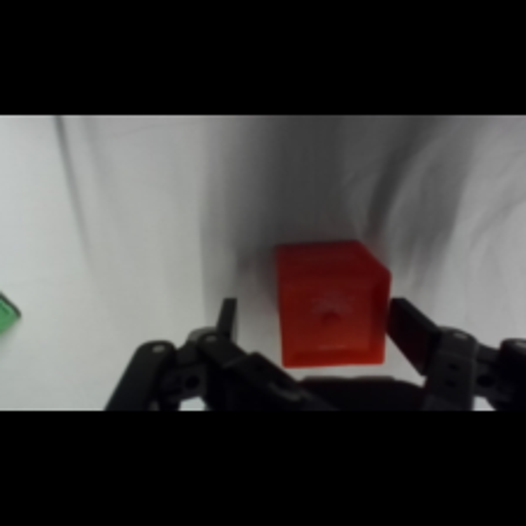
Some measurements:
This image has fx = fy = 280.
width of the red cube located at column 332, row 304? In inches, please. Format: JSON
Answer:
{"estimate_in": 2.2}
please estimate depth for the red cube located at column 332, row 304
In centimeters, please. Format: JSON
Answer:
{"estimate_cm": 14.8}
